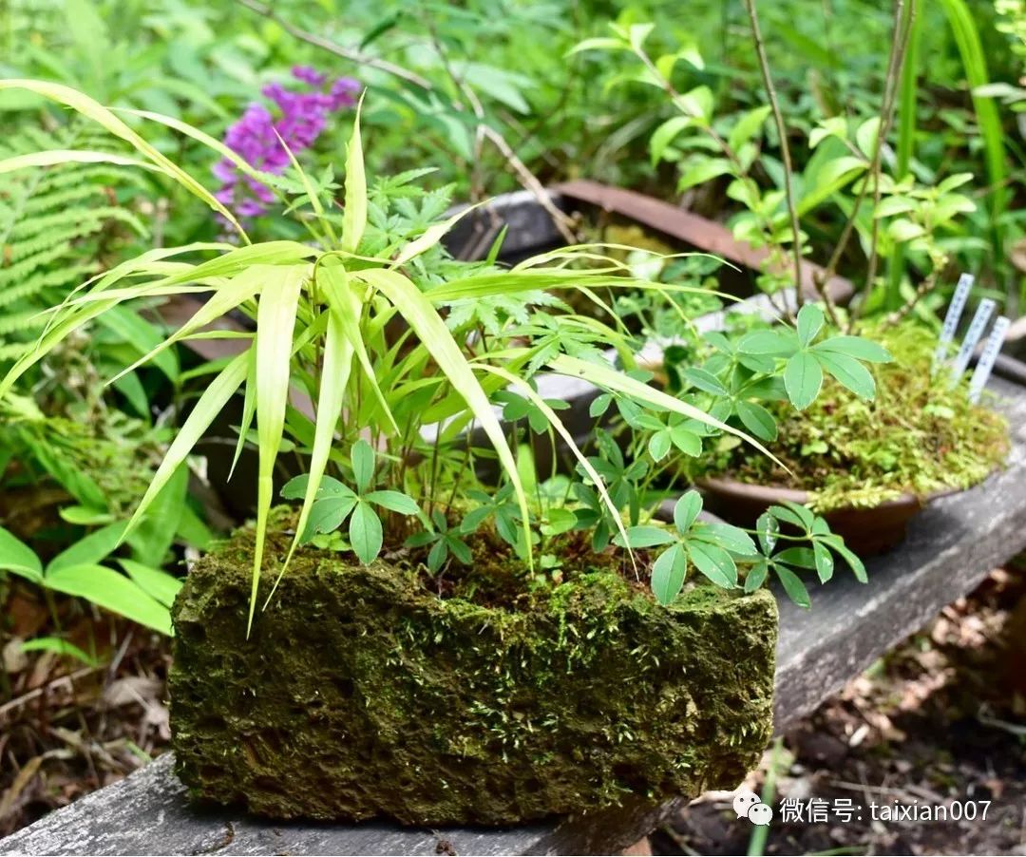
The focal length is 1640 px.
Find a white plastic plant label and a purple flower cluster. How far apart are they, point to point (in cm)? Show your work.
White plastic plant label: at (952, 319), depth ≈ 103.0 cm
Purple flower cluster: at (274, 126), depth ≈ 110.5 cm
Gap across the image ≈ 45.6 cm
Depth gap = 110.5 - 103.0 = 7.5 cm
Straight-line distance = √(gap across the image² + depth gap²) = √(45.6² + 7.5²) = 46.2 cm
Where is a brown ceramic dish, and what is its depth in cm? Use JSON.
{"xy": [839, 521], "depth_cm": 95.2}
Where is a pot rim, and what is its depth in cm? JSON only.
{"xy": [804, 495], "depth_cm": 93.4}
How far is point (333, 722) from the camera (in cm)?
79.4
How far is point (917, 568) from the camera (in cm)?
100.2
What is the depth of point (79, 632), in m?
1.08
